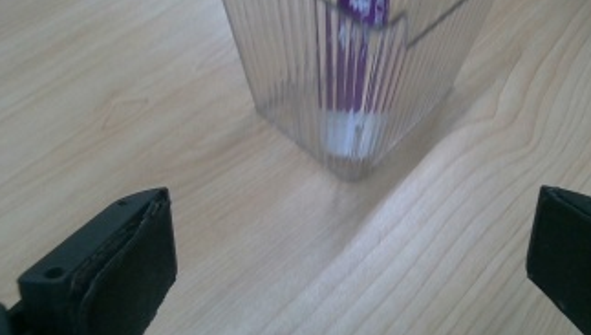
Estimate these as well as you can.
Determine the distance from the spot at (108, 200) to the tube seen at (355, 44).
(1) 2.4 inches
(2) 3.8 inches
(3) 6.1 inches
3
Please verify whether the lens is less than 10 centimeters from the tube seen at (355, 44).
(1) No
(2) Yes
1
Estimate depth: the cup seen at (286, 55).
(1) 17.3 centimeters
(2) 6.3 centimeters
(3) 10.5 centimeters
1
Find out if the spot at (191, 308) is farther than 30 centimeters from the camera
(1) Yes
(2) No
2
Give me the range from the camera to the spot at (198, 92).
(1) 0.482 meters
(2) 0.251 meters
2
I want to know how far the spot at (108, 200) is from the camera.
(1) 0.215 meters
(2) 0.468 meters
1
